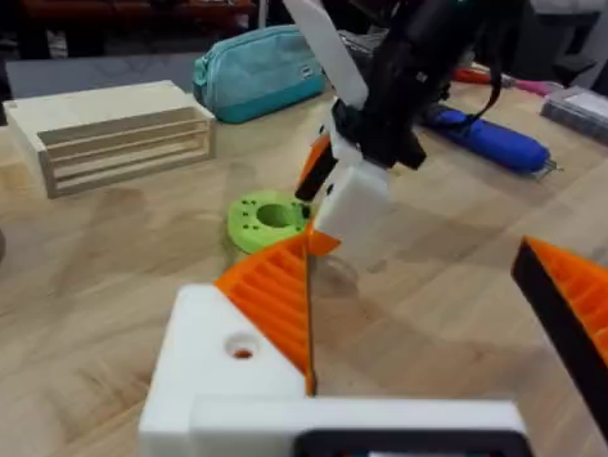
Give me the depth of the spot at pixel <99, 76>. 1.384 m
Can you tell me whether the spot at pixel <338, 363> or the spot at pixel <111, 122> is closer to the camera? the spot at pixel <338, 363>
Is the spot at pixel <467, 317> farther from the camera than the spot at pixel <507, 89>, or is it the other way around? the spot at pixel <507, 89>
